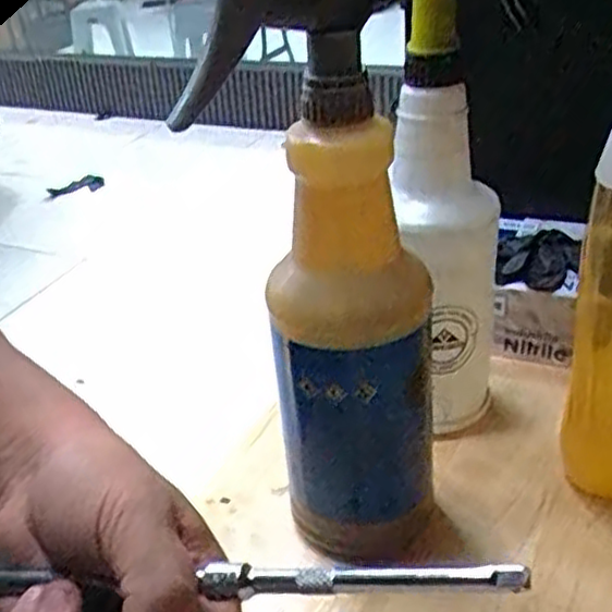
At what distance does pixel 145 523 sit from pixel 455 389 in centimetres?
31.8

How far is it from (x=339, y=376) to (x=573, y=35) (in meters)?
0.298

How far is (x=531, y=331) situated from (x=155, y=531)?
1.342 ft

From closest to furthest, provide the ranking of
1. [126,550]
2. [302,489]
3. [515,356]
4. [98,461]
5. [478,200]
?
[126,550]
[98,461]
[302,489]
[478,200]
[515,356]

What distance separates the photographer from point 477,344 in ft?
1.756

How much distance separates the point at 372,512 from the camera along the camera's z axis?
441 millimetres

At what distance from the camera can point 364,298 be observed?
38.9 centimetres

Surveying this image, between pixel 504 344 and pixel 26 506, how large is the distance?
41.8cm

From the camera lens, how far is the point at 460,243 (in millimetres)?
480

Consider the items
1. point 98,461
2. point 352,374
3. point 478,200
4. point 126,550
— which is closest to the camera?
point 126,550

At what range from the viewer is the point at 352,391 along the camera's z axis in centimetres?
39.7

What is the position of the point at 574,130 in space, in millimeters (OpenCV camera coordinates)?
(189, -124, 566)

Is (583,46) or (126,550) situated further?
(583,46)

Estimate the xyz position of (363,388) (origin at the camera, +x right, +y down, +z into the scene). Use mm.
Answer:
(29, 41, 397)

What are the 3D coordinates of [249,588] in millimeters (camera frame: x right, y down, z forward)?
(-18, 90, 250)

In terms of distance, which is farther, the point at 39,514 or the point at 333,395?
the point at 333,395

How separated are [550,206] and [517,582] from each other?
483 mm

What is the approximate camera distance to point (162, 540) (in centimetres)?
25.7

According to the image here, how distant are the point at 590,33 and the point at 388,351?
0.823 ft

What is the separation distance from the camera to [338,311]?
387mm

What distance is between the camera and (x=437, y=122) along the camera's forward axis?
1.608 feet

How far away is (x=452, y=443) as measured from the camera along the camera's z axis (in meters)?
0.539
